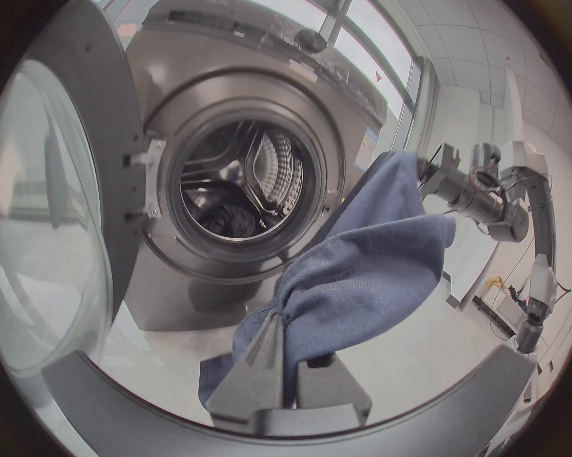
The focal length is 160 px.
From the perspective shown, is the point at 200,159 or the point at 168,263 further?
the point at 200,159

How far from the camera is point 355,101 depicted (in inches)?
10.65

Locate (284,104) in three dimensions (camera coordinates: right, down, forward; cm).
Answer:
(-0.2, -22.5, 23.6)

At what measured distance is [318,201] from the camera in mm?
375

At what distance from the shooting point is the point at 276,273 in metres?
0.416

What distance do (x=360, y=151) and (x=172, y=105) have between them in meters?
0.410

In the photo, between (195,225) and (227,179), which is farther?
(227,179)

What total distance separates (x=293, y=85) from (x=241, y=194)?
16.36 inches

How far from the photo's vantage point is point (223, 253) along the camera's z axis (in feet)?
1.060

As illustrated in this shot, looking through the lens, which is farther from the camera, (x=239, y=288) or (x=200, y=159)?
(x=200, y=159)

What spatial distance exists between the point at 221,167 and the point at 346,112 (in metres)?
0.409

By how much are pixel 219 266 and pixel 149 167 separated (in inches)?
9.62

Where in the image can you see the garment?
[370,262]

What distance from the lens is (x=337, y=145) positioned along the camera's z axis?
1.047 ft

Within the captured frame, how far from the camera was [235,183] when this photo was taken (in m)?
0.535

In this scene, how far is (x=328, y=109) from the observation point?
0.262 m

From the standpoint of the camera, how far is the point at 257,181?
575 millimetres

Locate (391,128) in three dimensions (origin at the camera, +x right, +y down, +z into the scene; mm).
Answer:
(1317, -1236, 1478)
